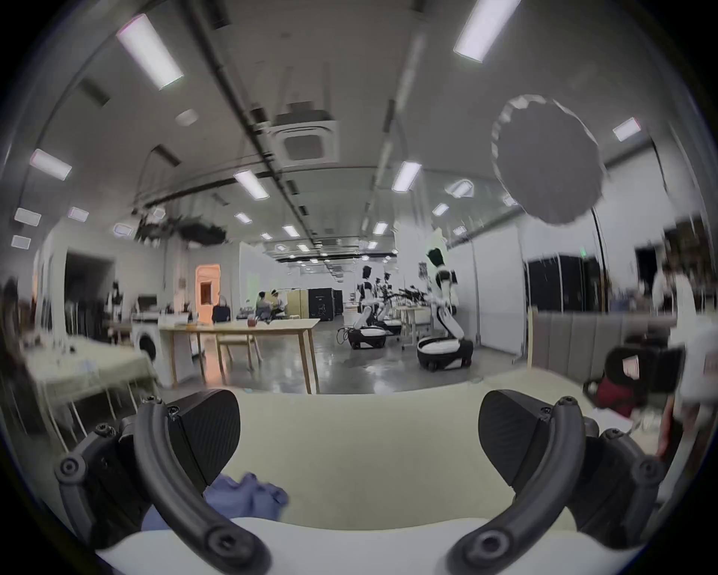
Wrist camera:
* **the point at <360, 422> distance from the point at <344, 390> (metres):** 1.53
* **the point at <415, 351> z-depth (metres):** 3.77
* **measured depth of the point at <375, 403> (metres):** 0.96
